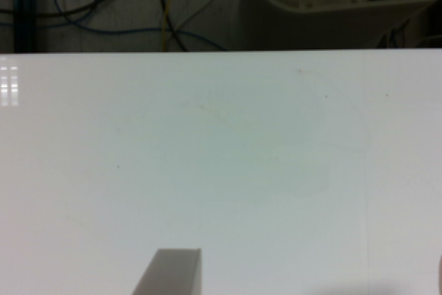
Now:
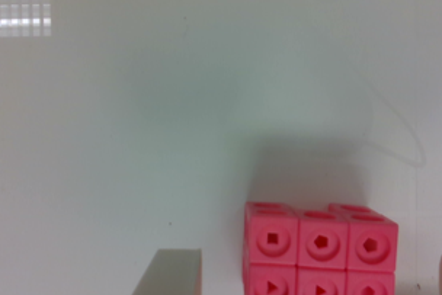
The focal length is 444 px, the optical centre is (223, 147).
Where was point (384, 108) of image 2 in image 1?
out of view
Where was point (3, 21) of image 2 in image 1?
out of view
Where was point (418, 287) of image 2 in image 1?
out of view
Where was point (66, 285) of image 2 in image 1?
out of view
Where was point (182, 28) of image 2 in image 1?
out of view
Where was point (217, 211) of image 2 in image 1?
out of view
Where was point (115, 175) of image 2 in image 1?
out of view
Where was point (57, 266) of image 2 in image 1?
out of view
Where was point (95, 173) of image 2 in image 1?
out of view
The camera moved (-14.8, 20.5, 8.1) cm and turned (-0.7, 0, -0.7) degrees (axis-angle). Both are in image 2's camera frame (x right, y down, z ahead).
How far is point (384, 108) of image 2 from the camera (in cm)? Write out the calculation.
In image 1: out of view, so can't triangulate
Estimated depth ≈ 21.5 cm
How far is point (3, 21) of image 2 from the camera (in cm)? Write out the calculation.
In image 1: out of view, so can't triangulate
Estimated depth ≈ 21.4 cm
